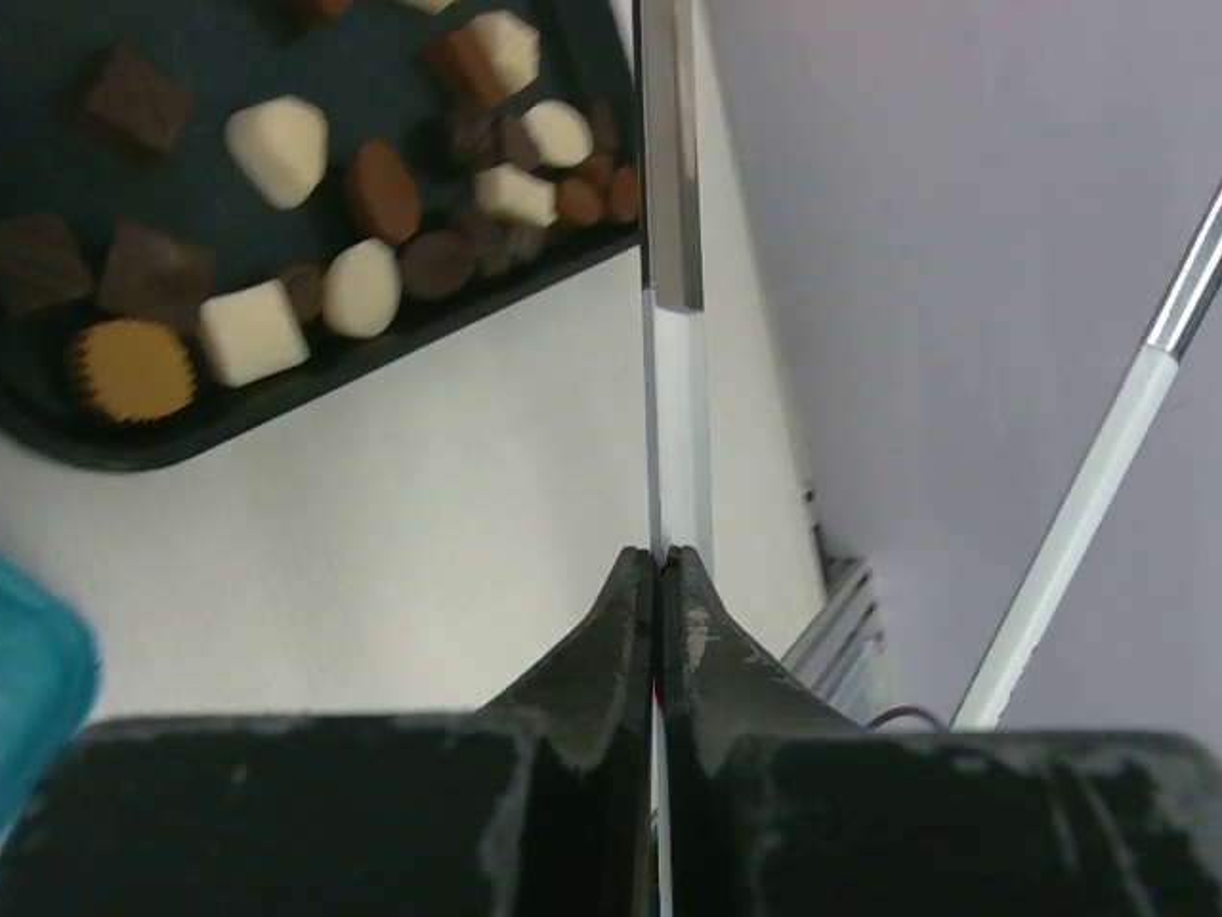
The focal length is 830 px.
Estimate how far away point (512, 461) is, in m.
0.38
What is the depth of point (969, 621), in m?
0.70
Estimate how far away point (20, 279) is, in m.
0.21
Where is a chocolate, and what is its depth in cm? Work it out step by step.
Location: (273, 149)
Edge pixels: (245, 173), (325, 120)
Apparent size = sqrt((325 - 245)^2 + (173 - 120)^2) = 96 px
Real size: about 3.3 cm
Depth = focal length * real size / apparent size = 830 * 3.3 / 96 = 28.5 cm
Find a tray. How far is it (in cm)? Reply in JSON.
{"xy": [41, 430], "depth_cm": 20.4}
